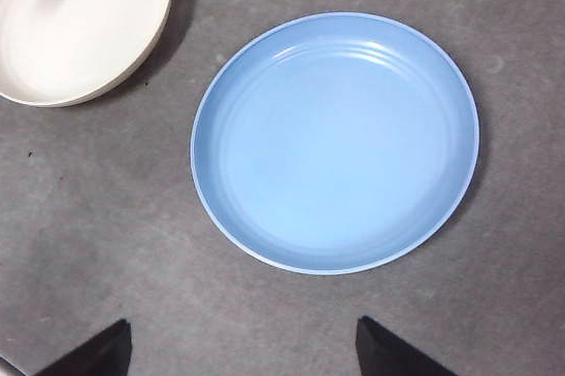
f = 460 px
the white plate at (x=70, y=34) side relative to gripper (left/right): left
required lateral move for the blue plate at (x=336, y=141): right
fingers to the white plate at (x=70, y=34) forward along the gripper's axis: 0.36 metres
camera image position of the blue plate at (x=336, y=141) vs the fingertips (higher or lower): higher
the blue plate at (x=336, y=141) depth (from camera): 0.35 metres
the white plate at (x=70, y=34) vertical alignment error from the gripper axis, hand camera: up 0.08 metres
